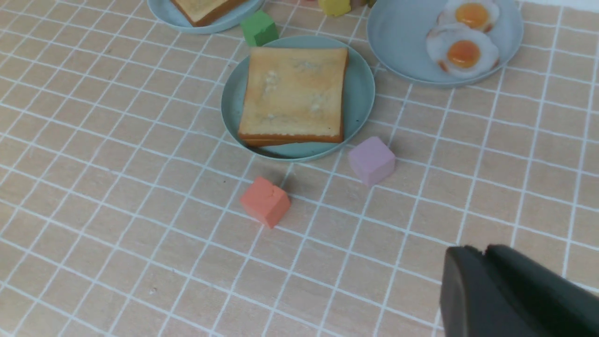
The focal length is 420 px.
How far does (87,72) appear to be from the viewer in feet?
2.009

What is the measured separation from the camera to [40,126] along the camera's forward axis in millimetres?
574

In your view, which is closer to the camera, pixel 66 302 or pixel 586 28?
pixel 66 302

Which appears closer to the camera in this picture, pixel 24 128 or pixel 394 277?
pixel 394 277

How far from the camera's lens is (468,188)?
44.7 centimetres

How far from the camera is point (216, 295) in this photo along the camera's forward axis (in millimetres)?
428

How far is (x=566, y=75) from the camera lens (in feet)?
1.631

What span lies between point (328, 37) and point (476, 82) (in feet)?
0.663

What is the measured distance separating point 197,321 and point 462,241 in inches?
10.74

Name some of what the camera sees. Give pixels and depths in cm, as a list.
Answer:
- mint-green plate (360, 94): 51.8 cm
- green cube (259, 29): 55.7 cm

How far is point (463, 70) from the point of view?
20.15 inches

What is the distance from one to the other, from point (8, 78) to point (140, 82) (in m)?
0.217

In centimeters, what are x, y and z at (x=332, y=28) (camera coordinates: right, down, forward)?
(3.3, -20.4, 58.7)

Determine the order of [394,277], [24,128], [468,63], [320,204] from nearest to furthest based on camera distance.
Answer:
[394,277] < [320,204] < [468,63] < [24,128]

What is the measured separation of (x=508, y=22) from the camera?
21.09 inches

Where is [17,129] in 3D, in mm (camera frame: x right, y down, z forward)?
(-394, -63, 577)

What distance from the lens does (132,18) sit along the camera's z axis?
2.151ft

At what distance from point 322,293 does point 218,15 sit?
0.419m
